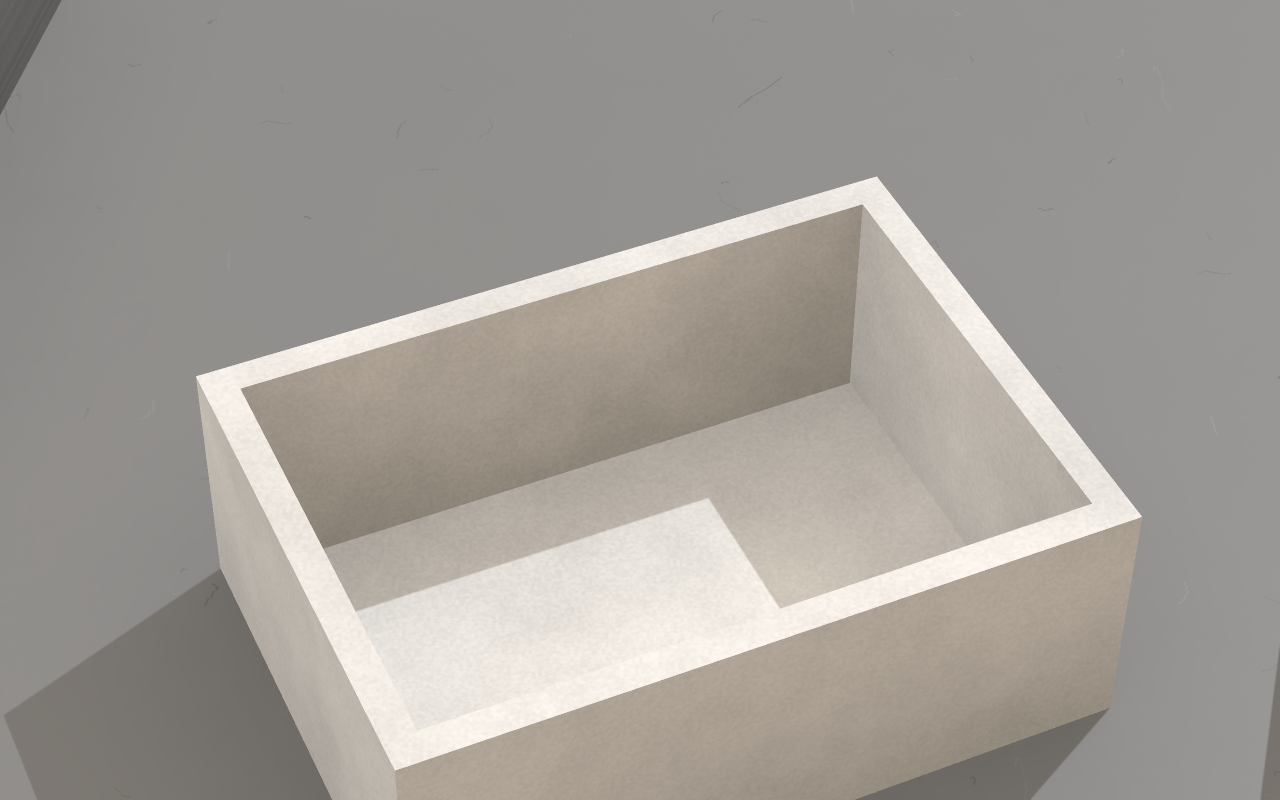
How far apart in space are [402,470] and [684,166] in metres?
0.111

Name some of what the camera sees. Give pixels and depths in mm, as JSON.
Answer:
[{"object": "tray", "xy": [671, 520], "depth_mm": 540}]

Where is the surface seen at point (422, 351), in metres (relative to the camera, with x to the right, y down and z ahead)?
(-0.036, -0.008, 0.514)

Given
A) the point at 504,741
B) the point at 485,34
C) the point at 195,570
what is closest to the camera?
the point at 504,741

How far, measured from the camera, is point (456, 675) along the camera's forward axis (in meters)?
0.515

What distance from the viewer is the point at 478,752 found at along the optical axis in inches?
17.78

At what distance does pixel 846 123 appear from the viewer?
0.622 metres

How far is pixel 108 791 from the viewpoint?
50.1 centimetres

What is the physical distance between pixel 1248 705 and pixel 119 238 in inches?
9.02

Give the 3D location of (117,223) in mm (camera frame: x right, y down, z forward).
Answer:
(-100, -34, 600)

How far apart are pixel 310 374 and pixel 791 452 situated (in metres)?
0.093

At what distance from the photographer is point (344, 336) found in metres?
0.511

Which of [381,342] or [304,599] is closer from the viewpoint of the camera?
[304,599]

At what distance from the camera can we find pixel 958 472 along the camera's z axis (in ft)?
1.740

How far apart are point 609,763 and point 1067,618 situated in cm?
7.8

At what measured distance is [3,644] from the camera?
0.523m

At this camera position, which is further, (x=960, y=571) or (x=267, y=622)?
(x=267, y=622)

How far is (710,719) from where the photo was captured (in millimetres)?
470
